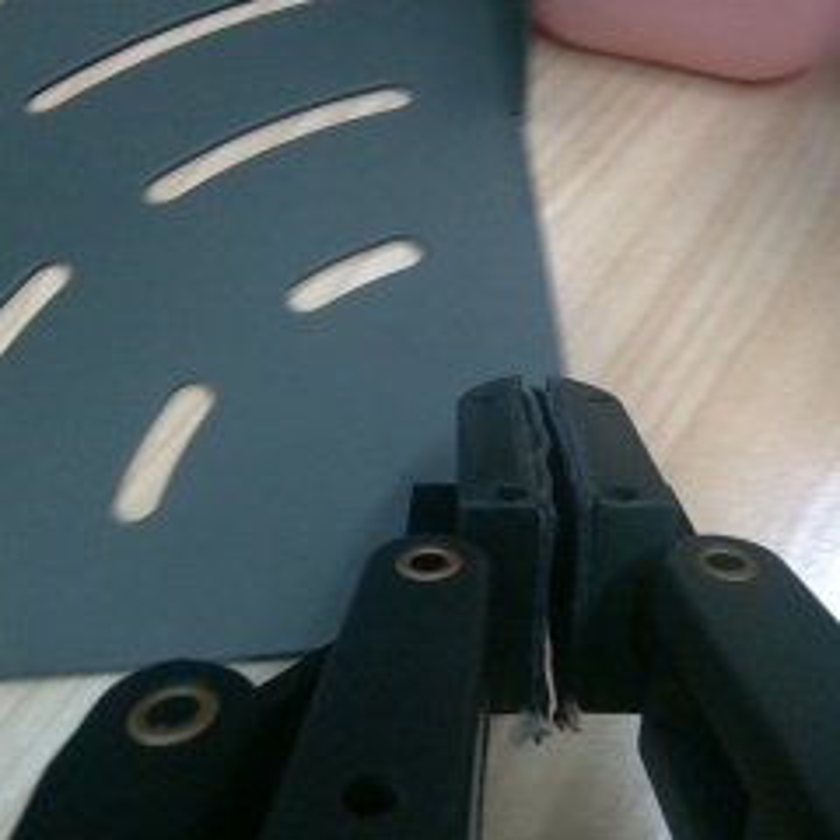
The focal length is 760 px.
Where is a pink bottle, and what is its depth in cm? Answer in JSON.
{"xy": [743, 40], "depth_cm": 15.0}
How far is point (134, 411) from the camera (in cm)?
11.7
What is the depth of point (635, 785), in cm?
10.2
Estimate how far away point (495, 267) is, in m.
0.139
